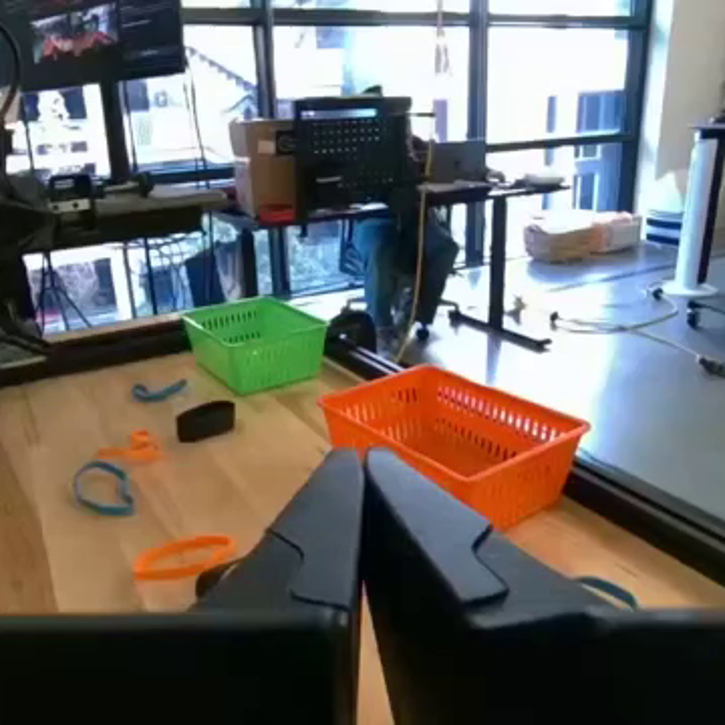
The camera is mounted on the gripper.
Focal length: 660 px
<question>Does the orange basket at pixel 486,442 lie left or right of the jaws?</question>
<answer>right</answer>
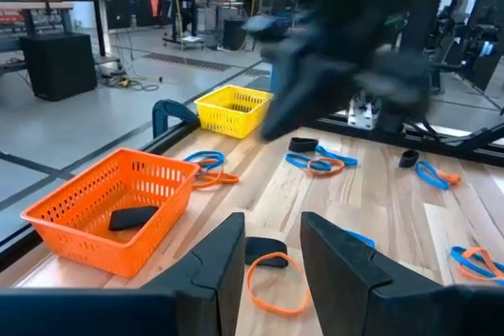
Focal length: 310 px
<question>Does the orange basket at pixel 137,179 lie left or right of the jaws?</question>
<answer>left</answer>
